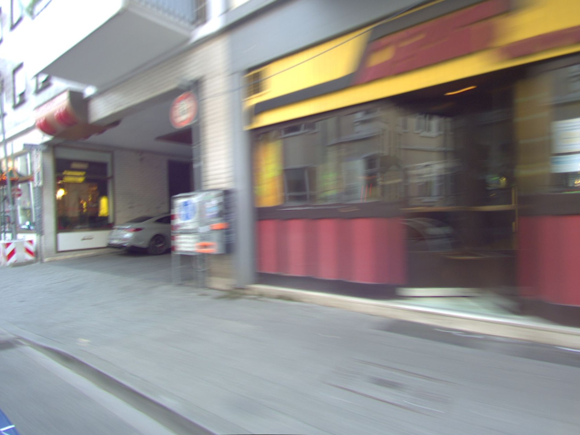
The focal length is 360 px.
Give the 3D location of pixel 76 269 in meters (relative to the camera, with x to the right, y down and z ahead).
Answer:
(-5.88, 1.41, 9.59)

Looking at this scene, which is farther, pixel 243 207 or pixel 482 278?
pixel 243 207

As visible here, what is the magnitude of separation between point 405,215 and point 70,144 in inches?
463

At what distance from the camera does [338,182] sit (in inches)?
239

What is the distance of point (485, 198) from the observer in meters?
4.71

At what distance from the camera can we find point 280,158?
5481mm

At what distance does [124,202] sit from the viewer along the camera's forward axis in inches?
530

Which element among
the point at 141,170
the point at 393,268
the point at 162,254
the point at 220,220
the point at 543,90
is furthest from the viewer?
the point at 141,170

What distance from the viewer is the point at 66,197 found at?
1423cm

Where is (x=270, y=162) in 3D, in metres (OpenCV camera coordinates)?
(-0.31, -0.84, 5.68)

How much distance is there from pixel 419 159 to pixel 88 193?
13192 millimetres

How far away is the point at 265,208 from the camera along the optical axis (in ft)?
19.1

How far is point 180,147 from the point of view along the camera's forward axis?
557 inches

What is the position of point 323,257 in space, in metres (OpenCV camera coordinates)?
(0.47, 0.56, 5.17)

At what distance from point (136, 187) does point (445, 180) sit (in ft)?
38.7

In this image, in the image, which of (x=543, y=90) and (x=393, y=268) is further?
(x=393, y=268)

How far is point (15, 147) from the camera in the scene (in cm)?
1257

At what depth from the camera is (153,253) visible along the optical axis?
11.7m

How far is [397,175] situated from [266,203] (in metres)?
2.09

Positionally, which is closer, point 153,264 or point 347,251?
point 347,251

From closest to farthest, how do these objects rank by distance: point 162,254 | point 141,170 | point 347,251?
point 347,251
point 162,254
point 141,170

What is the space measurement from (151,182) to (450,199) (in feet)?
39.5

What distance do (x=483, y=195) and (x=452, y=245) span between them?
3.49 ft
